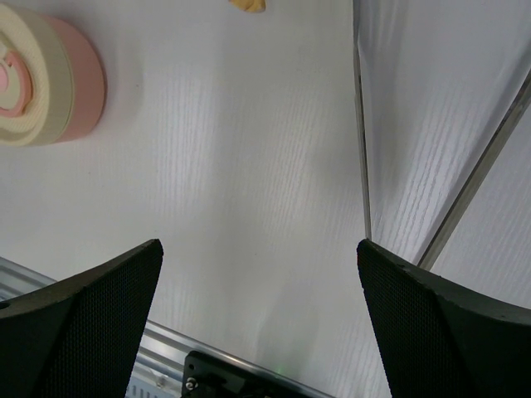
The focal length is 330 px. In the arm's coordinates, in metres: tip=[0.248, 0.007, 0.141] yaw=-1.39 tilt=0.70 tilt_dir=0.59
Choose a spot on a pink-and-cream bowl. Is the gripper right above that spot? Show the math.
Pink-and-cream bowl: at (52, 80)
Where the gripper would land: (309, 190)
Offset right in the image: about -0.201 m
Offset up in the image: about 0.086 m
Image right, in the arm's axes = (cos(yaw), sin(yaw)) = (cos(-1.39), sin(-1.39)) = (0.180, -0.984)
Image up, in the arm's axes = (-sin(yaw), cos(yaw)) = (0.984, 0.180)
Move = offset right * image right + offset up * image up = -0.201 * (0.180, -0.984) + 0.086 * (0.984, 0.180) = (0.048, 0.213) m
Target = tip + move = (0.248, 0.007) + (0.048, 0.213) = (0.296, 0.220) m
Length of the move = sqrt(0.048^2 + 0.213^2) = 0.218 m
Lined up (within 0.02 m)? 0.218 >= 0.02, so no
